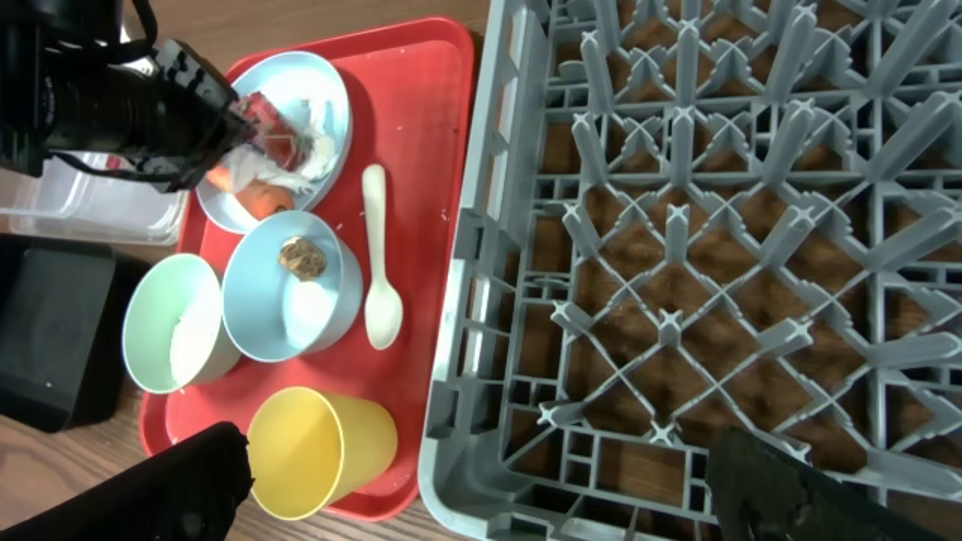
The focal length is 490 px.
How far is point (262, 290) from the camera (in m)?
0.417
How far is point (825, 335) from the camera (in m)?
0.280
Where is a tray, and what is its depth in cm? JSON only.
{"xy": [406, 62], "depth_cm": 43.9}
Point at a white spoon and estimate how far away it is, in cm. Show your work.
Position in the image: (382, 305)
Opposite edges: (380, 165), (384, 347)
Apparent size = √((384 - 380)² + (347 - 165)²) = 182 px
Actual size ≈ 15.3 cm
Depth = focal length · actual size / apparent size = 490 · 15.3 / 182 = 41.2 cm
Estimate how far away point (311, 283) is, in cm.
41.8
